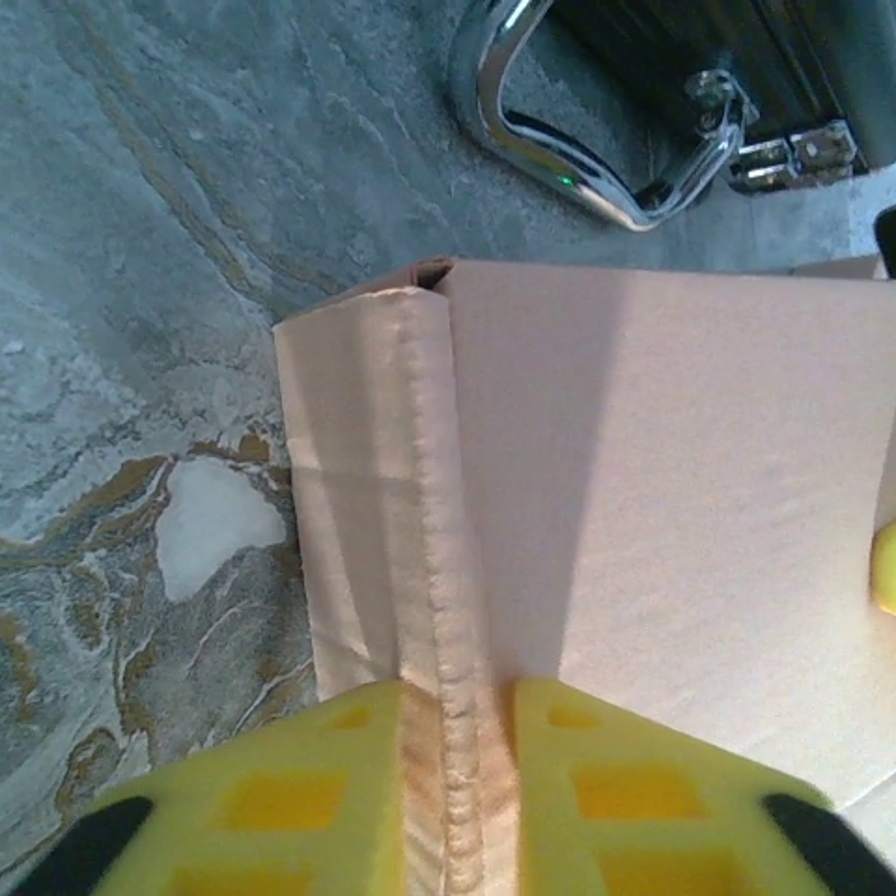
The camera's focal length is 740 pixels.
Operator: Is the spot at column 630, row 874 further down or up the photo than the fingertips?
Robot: down
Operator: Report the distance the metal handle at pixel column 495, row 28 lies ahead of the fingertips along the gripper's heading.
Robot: 3.1 inches
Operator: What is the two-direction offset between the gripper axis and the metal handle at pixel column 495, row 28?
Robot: right 0.3 inches, then up 3.3 inches
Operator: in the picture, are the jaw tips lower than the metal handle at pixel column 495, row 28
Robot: yes
